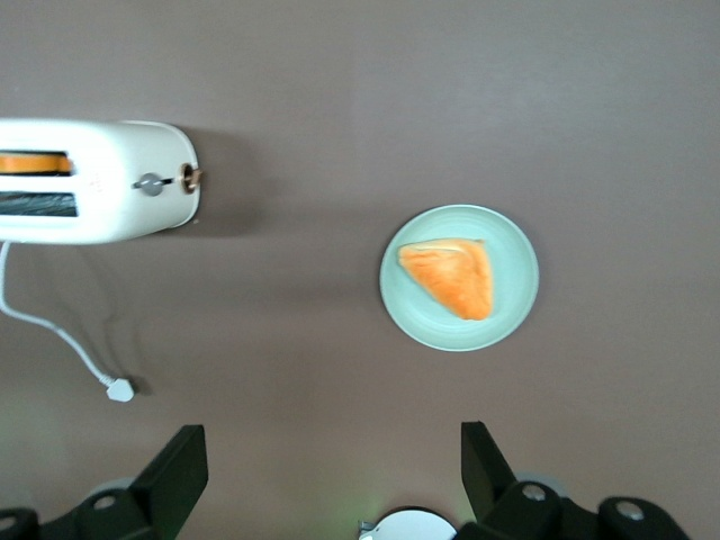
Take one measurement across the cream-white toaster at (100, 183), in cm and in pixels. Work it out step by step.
Actual size ≈ 12.3 cm
Edge pixels: (100, 123), (100, 242)
Size in pixels = 242 - 123 = 119 px
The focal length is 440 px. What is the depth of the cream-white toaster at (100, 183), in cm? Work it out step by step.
Distance = focal length × actual size / size in pixels = 440 × 12.3 / 119 = 45.5 cm
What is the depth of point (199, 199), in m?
0.60
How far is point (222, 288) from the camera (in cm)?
63.1
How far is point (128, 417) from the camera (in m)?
0.71
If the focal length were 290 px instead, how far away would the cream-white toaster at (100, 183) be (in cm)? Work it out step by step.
Distance = focal length × actual size / size in pixels = 290 × 12.3 / 119 = 30.0 cm
